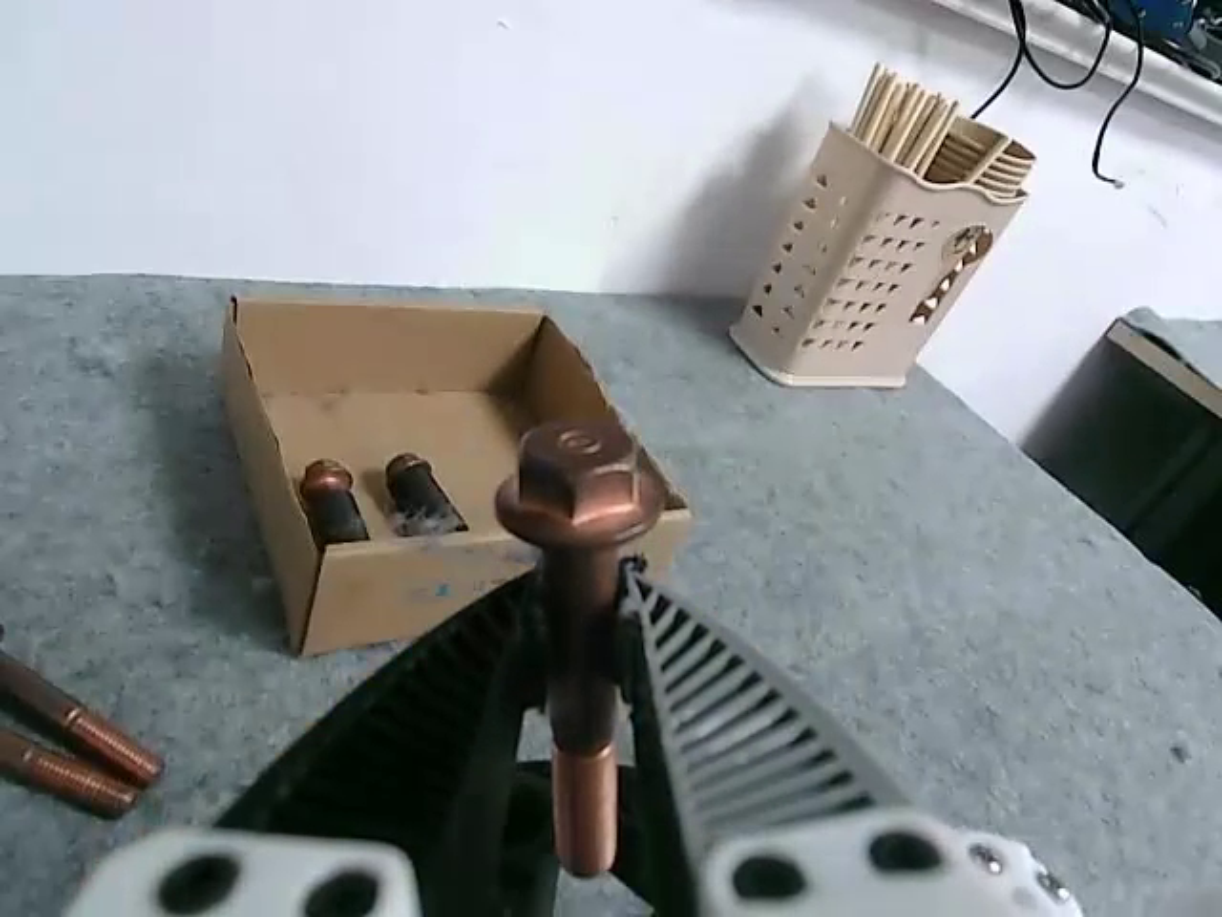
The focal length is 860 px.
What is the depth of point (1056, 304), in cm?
99.9
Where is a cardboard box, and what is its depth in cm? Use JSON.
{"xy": [358, 383], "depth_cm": 42.5}
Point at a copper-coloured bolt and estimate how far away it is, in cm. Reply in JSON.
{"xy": [583, 497], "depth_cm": 10.8}
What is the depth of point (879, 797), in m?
0.083
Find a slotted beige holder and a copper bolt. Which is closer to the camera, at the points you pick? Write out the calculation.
Slotted beige holder: at (881, 247), depth ~ 56.5 cm
Copper bolt: at (35, 765), depth ~ 23.9 cm
Comparison: 23.9 < 56.5
Answer: copper bolt
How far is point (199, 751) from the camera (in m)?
0.265
